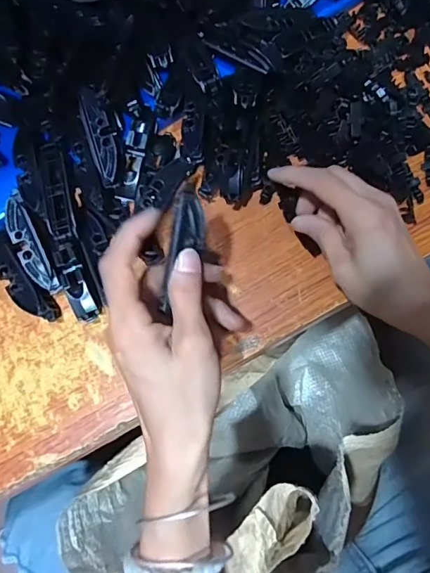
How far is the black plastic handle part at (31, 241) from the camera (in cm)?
31.6
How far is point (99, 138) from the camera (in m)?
0.317
